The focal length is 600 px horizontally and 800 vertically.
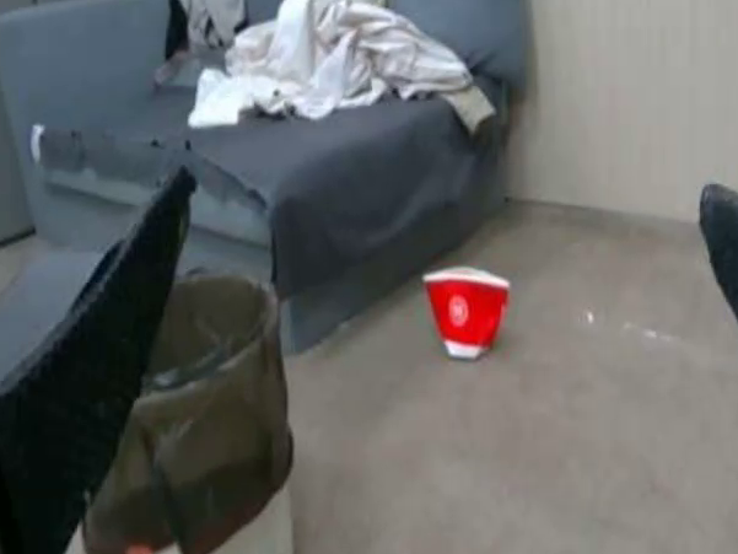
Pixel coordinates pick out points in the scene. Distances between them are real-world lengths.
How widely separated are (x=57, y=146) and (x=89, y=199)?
0.143m

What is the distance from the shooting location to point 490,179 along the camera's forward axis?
146.9cm

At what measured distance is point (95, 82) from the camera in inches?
76.90

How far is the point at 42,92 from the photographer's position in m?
1.868

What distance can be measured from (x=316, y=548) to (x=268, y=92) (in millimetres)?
808

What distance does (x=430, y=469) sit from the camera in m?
0.822

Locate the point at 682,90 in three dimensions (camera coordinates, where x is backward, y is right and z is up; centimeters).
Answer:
(-123.0, 67.3, 30.0)

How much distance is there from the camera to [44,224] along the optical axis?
1952mm

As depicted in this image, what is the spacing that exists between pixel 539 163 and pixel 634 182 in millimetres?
242

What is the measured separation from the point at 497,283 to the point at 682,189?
1.929 feet

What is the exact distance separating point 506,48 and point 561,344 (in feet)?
1.988

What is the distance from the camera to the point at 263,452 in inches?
24.50

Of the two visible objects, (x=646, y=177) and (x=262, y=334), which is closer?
(x=262, y=334)

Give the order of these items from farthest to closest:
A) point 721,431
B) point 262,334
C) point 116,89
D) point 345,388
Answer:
1. point 116,89
2. point 345,388
3. point 721,431
4. point 262,334

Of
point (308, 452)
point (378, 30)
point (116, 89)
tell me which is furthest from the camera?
point (116, 89)

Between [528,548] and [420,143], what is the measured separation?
2.242 feet

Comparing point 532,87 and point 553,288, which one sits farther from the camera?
point 532,87

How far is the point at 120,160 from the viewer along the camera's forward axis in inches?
53.87

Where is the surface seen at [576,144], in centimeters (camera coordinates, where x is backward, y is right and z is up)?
(-142.6, 50.7, 24.3)

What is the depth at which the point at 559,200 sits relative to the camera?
1.499m

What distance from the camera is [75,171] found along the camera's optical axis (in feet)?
5.135

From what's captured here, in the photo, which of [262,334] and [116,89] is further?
[116,89]

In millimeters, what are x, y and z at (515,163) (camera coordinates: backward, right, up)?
(-1553, 385, 223)
